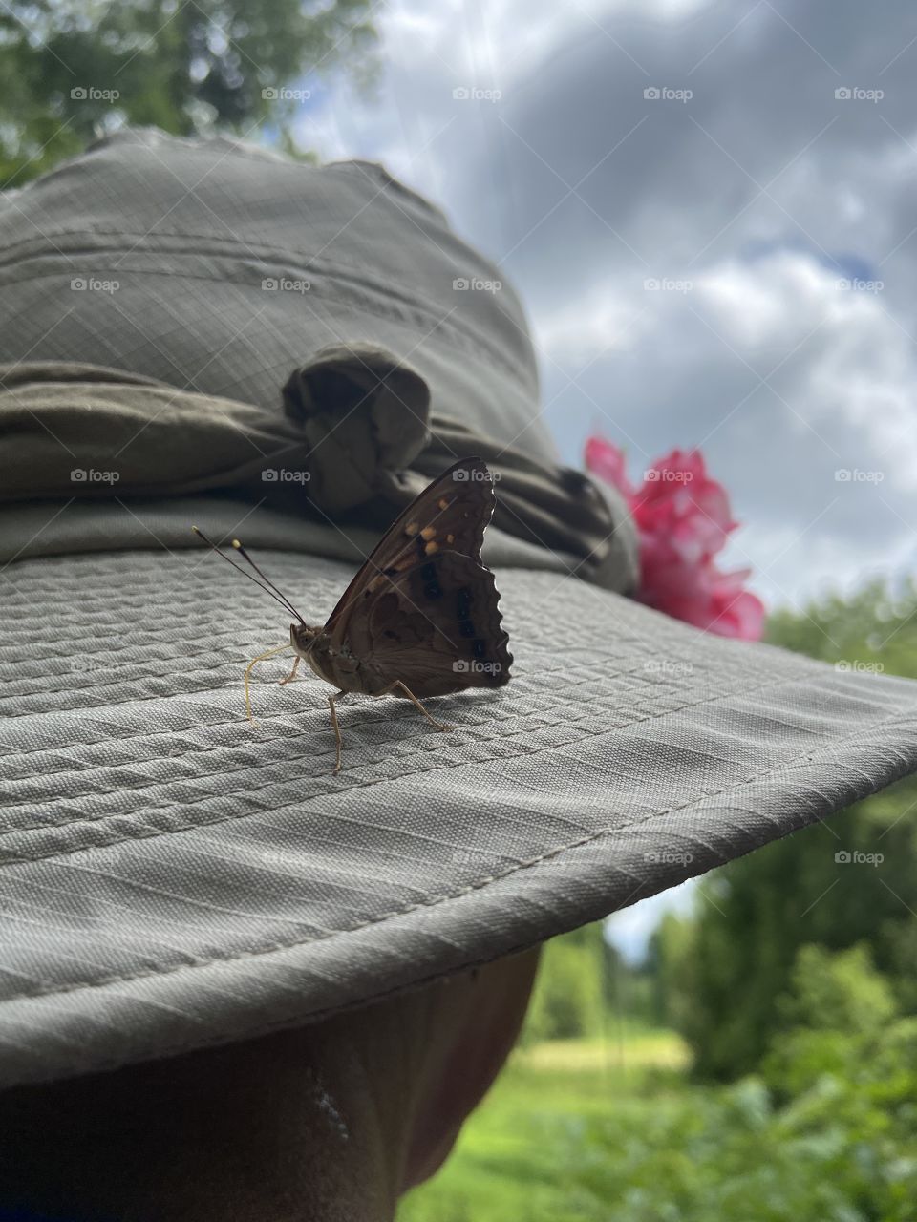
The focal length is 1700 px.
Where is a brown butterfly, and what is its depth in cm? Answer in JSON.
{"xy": [410, 605], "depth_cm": 26.0}
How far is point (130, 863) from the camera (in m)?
0.201
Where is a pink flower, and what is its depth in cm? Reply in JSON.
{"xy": [681, 540], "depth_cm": 38.6}
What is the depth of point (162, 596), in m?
0.253
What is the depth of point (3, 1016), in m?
0.180
